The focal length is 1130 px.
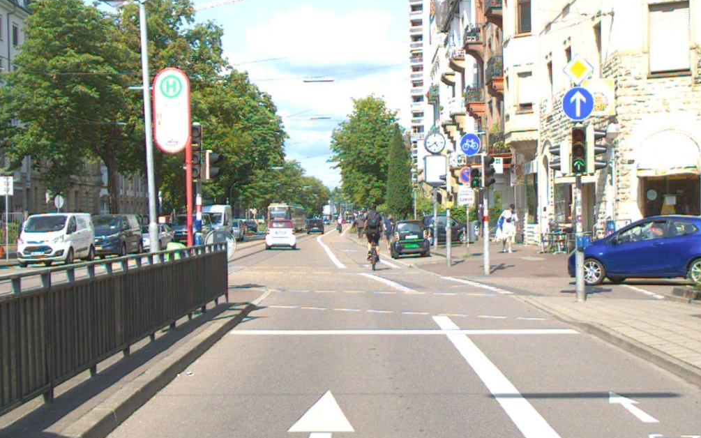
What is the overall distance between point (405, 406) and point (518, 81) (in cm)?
4004

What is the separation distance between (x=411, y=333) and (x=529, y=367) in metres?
3.68

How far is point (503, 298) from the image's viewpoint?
21.5 meters

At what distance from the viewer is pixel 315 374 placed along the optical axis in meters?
10.9

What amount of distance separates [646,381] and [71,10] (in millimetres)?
48172

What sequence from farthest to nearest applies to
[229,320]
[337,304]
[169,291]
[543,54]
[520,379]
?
[543,54] → [337,304] → [229,320] → [169,291] → [520,379]

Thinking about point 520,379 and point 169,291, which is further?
point 169,291

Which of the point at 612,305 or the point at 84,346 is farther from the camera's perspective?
the point at 612,305

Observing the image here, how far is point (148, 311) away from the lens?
12288 millimetres

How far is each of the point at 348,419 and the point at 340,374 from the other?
2.35 m

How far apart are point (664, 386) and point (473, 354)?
2.73 meters

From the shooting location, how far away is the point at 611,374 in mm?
10959

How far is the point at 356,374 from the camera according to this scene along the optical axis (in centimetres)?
1086

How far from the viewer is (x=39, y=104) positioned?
179 ft

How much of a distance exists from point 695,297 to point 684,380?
890cm

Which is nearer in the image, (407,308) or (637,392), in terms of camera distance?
(637,392)

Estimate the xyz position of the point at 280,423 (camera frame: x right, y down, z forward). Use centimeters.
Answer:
(-51, 143, 829)

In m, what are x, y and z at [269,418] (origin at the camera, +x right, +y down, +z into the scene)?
(-0.61, 1.44, 8.55)

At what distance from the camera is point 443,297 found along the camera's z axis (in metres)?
21.8

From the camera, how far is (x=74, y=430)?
24.3 feet

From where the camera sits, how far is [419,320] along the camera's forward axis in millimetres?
16943

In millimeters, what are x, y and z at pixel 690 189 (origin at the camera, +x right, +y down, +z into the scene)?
(11897, -1000, 39137)

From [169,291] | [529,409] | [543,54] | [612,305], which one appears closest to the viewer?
[529,409]
